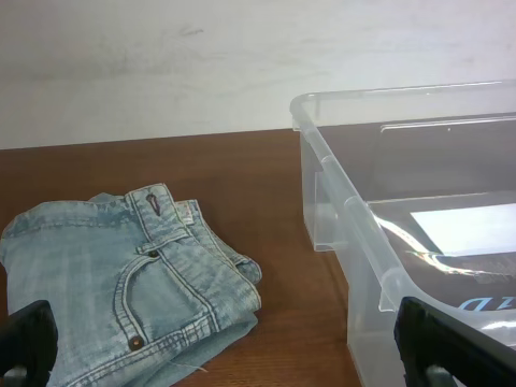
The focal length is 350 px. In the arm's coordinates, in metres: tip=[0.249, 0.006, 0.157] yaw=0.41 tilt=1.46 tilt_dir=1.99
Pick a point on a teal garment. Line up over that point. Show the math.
Teal garment: pixel (122, 257)
Going straight down, the gripper lands: below the picture
Error right in the picture ≈ -0.105 m
Error up in the picture ≈ 0.173 m
Picture right, in the arm's axes = (cos(yaw), sin(yaw)) = (cos(0.41), sin(0.41)) = (0.917, 0.399)
Picture up, in the arm's axes = (-sin(yaw), cos(yaw)) = (-0.399, 0.917)
Move = error right × picture right + error up × picture up = -0.105 × (0.917, 0.399) + 0.173 × (-0.399, 0.917) = (-0.165, 0.117) m
Goal = tip + move = (0.249, 0.006) + (-0.165, 0.117) = (0.084, 0.123) m
Distance to move = √((-0.165)² + 0.117²) = 0.202 m
Lined up before the move (within 0.02 m)? 0.202 ≥ 0.02, so no
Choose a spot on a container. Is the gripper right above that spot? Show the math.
Container: pixel (436, 161)
Going straight down, the gripper lands: below the picture
Error right in the picture ≈ 0.221 m
Error up in the picture ≈ 0.279 m
Picture right, in the arm's axes = (cos(yaw), sin(yaw)) = (cos(0.41), sin(0.41)) = (0.917, 0.399)
Picture up, in the arm's axes = (-sin(yaw), cos(yaw)) = (-0.399, 0.917)
Move = error right × picture right + error up × picture up = 0.221 × (0.917, 0.399) + 0.279 × (-0.399, 0.917) = (0.091, 0.344) m
Goal = tip + move = (0.249, 0.006) + (0.091, 0.344) = (0.340, 0.350) m
Distance to move = √(0.091² + 0.344²) = 0.356 m
Lined up (within 0.02 m)? 0.356 ≥ 0.02, so no
